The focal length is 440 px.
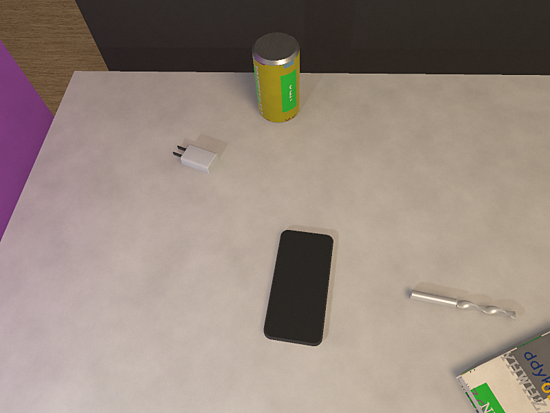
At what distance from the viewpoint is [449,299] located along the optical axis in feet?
1.697

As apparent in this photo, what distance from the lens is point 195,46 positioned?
0.861 meters

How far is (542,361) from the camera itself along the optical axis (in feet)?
1.549

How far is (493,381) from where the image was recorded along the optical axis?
46.4 cm

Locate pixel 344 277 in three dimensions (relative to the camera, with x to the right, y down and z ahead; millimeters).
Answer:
(88, 89, 552)

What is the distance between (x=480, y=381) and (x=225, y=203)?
37.8 centimetres

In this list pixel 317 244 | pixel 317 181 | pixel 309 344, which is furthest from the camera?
pixel 317 181

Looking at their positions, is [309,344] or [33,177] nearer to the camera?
[309,344]

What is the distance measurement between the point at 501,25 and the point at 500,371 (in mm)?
606

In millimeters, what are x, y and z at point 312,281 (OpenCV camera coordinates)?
(46, 93, 542)

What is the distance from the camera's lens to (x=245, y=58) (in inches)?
34.60

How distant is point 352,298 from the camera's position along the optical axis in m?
0.537

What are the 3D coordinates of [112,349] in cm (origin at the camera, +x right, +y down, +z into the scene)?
(-19.4, 17.0, 52.0)

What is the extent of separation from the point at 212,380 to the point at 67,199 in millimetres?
339

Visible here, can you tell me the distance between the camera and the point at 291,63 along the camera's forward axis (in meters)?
0.593

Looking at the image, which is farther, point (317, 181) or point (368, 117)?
point (368, 117)

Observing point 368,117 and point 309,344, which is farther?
point 368,117

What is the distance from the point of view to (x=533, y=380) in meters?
0.463

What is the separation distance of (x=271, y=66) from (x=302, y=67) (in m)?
0.320

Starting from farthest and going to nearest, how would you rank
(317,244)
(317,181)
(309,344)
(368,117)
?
(368,117)
(317,181)
(317,244)
(309,344)

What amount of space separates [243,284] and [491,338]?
299mm

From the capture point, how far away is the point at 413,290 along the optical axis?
1.725 feet

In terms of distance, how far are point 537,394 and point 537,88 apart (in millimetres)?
478
